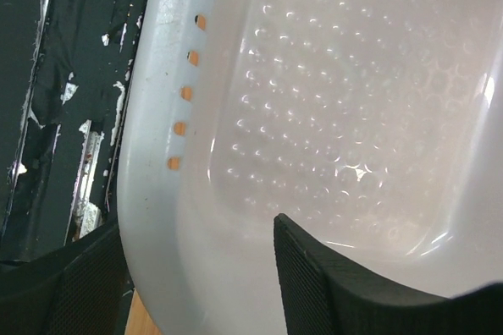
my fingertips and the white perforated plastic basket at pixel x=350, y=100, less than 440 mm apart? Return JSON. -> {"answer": true}
